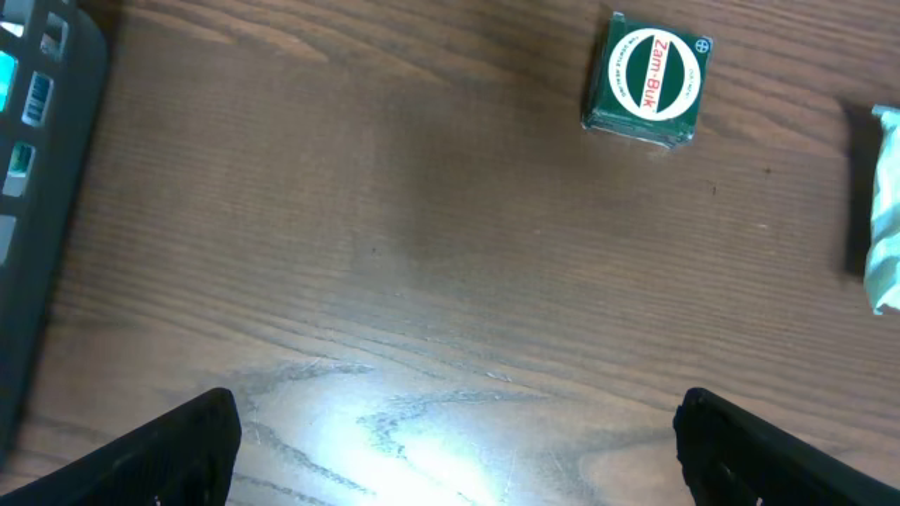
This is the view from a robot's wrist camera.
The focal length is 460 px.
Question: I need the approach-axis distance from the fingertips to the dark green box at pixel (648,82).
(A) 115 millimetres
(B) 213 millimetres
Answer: B

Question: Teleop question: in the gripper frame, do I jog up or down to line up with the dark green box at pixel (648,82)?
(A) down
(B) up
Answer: B

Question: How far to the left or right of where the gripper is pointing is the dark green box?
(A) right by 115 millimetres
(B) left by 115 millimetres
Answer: A

